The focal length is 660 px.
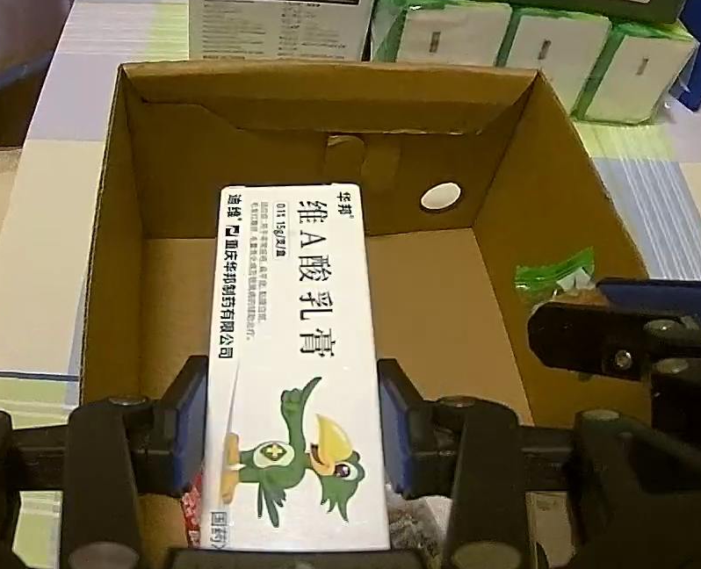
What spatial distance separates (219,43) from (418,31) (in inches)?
5.77

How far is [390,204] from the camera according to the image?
1.250 feet

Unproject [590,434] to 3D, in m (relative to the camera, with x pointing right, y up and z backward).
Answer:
(0.036, -0.023, -0.092)

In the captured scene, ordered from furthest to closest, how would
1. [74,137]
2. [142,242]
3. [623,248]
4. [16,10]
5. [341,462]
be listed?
[16,10]
[74,137]
[142,242]
[623,248]
[341,462]

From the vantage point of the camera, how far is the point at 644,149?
0.501 metres

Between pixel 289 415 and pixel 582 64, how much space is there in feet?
1.368

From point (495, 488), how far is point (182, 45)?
479 millimetres

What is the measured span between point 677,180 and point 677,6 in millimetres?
140

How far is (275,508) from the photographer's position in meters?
0.128

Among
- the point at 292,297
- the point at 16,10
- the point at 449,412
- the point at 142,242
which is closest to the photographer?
the point at 449,412

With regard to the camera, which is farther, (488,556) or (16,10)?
(16,10)

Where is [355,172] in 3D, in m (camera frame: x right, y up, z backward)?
(0.003, 0.060, -0.349)

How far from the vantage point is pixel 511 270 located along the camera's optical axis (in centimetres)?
37.2

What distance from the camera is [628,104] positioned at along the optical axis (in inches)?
19.41

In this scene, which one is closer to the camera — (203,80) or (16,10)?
(203,80)

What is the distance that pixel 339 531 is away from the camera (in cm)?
12.6

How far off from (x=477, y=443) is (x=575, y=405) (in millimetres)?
240

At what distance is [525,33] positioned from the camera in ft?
1.404

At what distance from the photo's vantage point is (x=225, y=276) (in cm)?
15.8

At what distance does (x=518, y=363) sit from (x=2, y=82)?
1.572 meters

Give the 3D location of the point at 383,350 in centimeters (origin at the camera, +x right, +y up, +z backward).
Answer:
(1.8, -3.7, -36.3)

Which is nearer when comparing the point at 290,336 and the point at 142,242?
the point at 290,336

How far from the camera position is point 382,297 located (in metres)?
0.383
